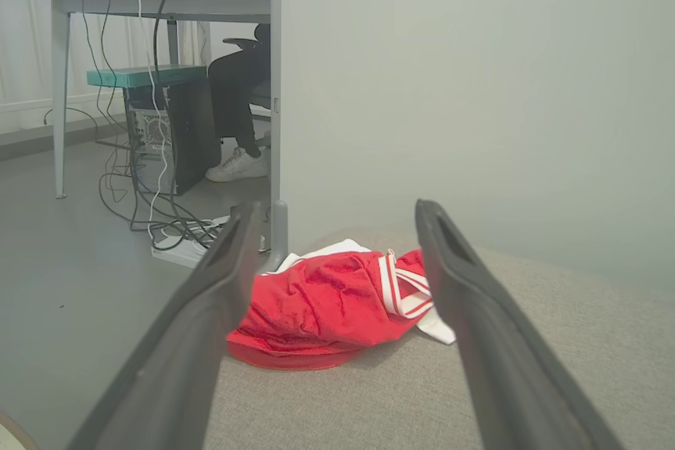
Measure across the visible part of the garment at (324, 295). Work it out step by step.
Physical size ≈ 10.3 cm
Opposite edges: (315, 256), (340, 363)
Apparent size = sqrt((340 - 315)^2 + (363 - 256)^2) = 110 px
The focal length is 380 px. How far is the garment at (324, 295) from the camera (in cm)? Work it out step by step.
Distance = focal length * physical size / apparent size = 380 * 10.3 / 110 = 35.6 cm
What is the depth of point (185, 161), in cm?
169.9
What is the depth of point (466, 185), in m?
0.821
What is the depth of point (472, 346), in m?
0.071
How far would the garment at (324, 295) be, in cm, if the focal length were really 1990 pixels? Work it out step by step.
Distance = focal length * physical size / apparent size = 1990 * 10.3 / 110 = 186.3 cm
